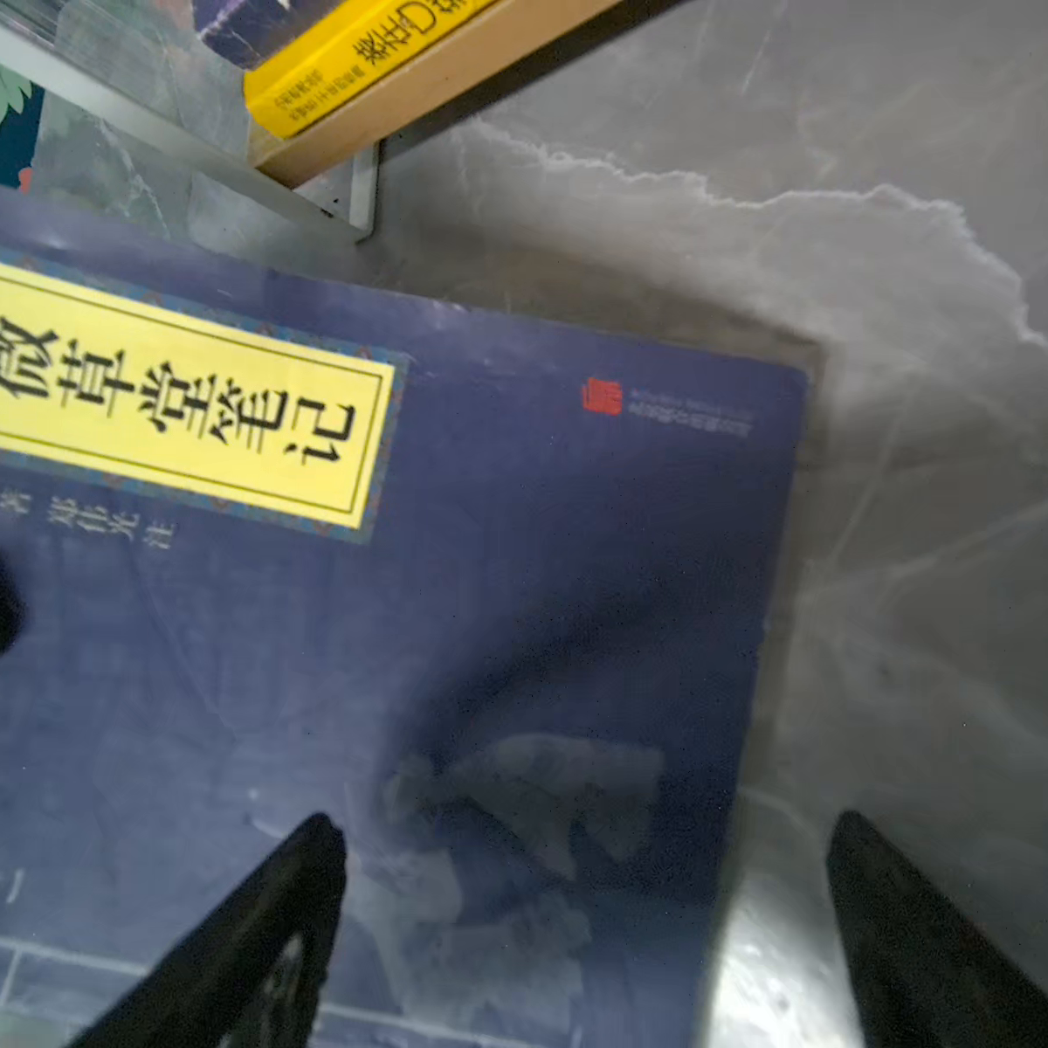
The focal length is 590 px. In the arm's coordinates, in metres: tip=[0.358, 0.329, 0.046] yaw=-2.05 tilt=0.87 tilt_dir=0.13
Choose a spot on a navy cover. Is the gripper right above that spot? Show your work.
Navy cover: at (519, 590)
Where the gripper would land: (624, 815)
Offset right in the picture ~ -0.013 m
Offset up in the picture ~ 0.038 m
Picture right, in the arm's axes = (cos(yaw), sin(yaw)) = (cos(-2.05), sin(-2.05)) = (-0.461, -0.887)
Picture up, in the arm's axes = (-sin(yaw), cos(yaw)) = (0.887, -0.461)
Move = offset right * picture right + offset up * picture up = -0.013 * (-0.461, -0.887) + 0.038 * (0.887, -0.461) = (0.040, -0.006) m
New position = tip + move = (0.358, 0.329) + (0.040, -0.006) = (0.398, 0.323) m
Length of the move = sqrt(0.040**2 + (-0.006)**2) = 0.040 m
Lined up (within 0.02 m)? 0.040 >= 0.02, so no
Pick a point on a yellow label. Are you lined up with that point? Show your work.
Yellow label: at (101, 381)
Where the gripper would land: (624, 815)
Offset right in the picture ~ -0.069 m
Offset up in the picture ~ 0.074 m
Picture right, in the arm's axes = (cos(yaw), sin(yaw)) = (cos(-2.05), sin(-2.05)) = (-0.461, -0.887)
Picture up, in the arm's axes = (-sin(yaw), cos(yaw)) = (0.887, -0.461)
Move = offset right * picture right + offset up * picture up = -0.069 * (-0.461, -0.887) + 0.074 * (0.887, -0.461) = (0.097, 0.027) m
New position = tip + move = (0.358, 0.329) + (0.097, 0.027) = (0.455, 0.356) m
Length of the move = sqrt(0.097**2 + 0.027**2) = 0.101 m
Lined up (within 0.02 m)? 0.101 >= 0.02, so no
